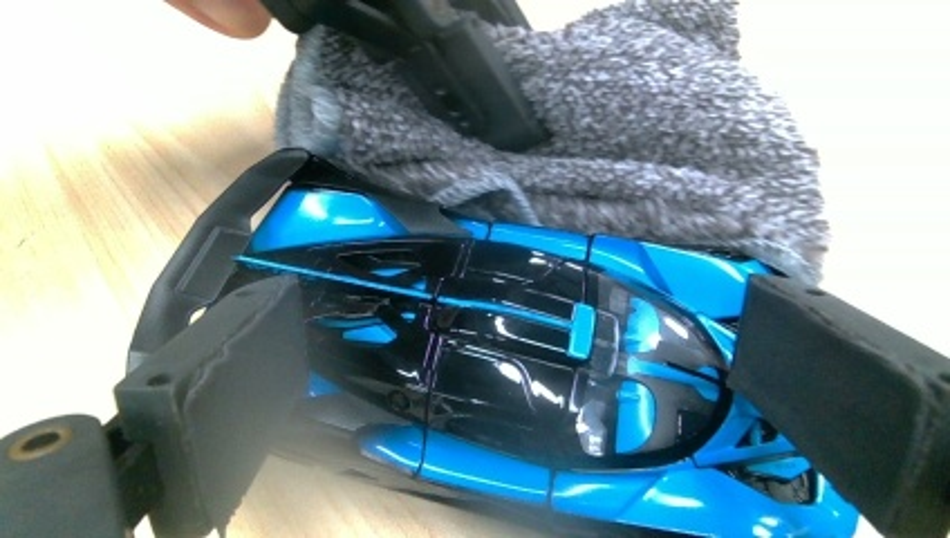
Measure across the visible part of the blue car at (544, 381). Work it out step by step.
Physical span: about 5.9 cm
Endpoints: (517, 503), (578, 234)
Apparent span = sqrt((578 - 517)^2 + (503 - 234)^2) = 276 px
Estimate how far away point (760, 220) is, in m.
0.108
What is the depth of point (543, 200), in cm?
12.1
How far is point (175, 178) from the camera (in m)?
0.167
